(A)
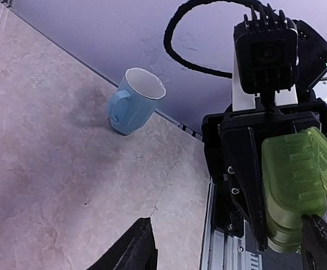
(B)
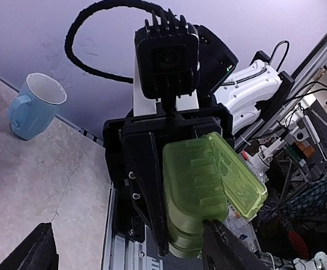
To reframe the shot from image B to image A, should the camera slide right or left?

left

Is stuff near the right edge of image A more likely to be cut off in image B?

no

